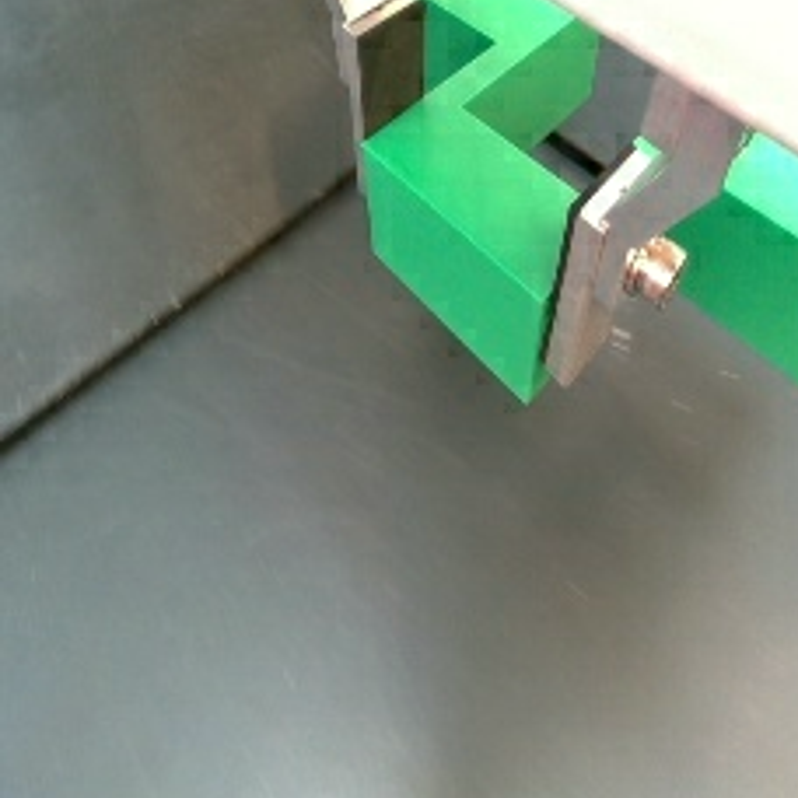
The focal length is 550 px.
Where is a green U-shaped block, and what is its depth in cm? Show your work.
Position in the image: (463, 211)
Edges: (364, 152), (568, 186)
Size in pixels = √((568 - 364)² + (186 - 152)²) = 207 px
Real size ≈ 5.8 cm
Depth = focal length · real size / size in pixels = 550 · 5.8 / 207 = 15.4 cm
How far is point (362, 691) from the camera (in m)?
0.165
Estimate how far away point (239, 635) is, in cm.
17.3
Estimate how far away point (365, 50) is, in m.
0.148
